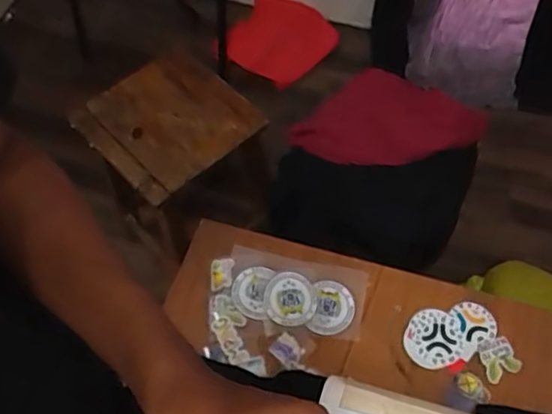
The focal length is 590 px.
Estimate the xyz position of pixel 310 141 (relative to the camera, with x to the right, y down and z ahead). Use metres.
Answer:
(0.069, -0.133, 1.201)

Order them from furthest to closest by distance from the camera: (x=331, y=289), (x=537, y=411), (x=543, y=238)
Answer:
(x=543, y=238), (x=331, y=289), (x=537, y=411)

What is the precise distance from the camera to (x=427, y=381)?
688mm

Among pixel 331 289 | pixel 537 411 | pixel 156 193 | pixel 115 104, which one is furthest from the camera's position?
pixel 115 104

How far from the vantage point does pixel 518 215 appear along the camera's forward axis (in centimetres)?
178.9

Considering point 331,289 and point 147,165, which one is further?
point 147,165

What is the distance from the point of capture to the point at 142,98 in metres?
1.300

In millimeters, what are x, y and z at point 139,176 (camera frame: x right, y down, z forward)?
(-275, -61, 1197)

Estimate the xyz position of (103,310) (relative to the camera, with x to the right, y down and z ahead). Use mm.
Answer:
(-104, 63, 359)

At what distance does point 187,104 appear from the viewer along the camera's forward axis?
1.282 m

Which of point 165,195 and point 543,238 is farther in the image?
point 543,238

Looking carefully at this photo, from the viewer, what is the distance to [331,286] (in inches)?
29.31

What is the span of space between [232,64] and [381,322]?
1546mm

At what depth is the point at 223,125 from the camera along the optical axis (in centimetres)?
124.7

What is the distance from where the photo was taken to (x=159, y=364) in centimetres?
33.1

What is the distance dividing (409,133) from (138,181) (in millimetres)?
544

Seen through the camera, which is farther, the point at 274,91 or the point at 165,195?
the point at 274,91

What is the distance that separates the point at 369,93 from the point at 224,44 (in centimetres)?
91.0

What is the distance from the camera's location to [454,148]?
1.133 metres

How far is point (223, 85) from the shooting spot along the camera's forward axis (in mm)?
1349

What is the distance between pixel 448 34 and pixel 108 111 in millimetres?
1385

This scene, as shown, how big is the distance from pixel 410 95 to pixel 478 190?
72.9cm

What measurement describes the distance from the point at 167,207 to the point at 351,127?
0.413m
